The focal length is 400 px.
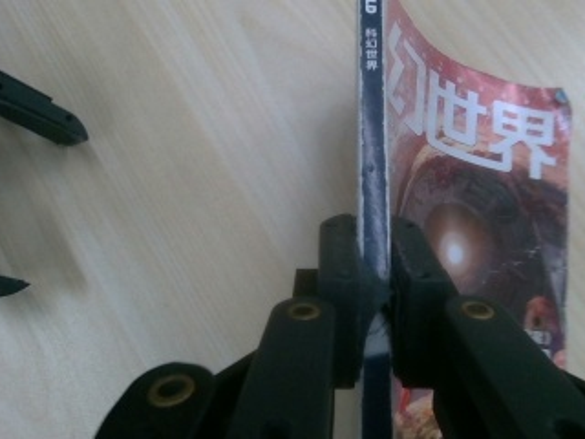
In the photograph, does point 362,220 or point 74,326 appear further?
point 74,326

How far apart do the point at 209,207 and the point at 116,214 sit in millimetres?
46

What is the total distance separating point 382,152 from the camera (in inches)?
3.36

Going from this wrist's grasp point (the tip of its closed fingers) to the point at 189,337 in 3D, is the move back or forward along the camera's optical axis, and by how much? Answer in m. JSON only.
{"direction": "forward", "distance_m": 0.081}

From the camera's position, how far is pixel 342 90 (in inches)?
8.70

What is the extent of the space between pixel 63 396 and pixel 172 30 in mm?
194

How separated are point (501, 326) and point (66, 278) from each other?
199mm

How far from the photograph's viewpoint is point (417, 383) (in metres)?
0.076

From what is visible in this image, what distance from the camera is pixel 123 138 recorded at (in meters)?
0.215

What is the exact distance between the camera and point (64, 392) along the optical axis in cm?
19.1

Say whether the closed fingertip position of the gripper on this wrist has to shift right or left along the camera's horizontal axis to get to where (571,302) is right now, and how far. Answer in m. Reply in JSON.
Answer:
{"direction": "right", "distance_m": 0.129}

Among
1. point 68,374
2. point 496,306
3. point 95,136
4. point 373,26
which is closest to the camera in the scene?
point 496,306

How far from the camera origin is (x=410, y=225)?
100mm

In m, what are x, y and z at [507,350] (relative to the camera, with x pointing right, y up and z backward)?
(0.033, -0.020, -0.058)

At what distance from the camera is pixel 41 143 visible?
0.215 m

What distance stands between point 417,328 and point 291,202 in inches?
5.46

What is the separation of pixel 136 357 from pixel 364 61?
0.169 m

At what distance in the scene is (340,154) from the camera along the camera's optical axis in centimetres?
21.4

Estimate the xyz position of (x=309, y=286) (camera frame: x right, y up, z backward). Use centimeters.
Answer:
(0.4, -1.4, -8.6)

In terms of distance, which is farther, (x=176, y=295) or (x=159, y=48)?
(x=159, y=48)

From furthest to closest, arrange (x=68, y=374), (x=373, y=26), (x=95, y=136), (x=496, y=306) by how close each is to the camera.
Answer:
(x=95, y=136) → (x=68, y=374) → (x=373, y=26) → (x=496, y=306)

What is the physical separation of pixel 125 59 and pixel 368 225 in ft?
0.648

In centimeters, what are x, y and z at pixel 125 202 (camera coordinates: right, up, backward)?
(-8.4, 0.9, -20.9)

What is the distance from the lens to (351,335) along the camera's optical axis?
0.075 m

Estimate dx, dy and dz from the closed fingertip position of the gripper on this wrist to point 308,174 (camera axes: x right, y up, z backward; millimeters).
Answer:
(-10, 30, -100)

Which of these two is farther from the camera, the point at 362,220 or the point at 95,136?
the point at 95,136

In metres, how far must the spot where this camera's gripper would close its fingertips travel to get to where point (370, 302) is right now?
0.033
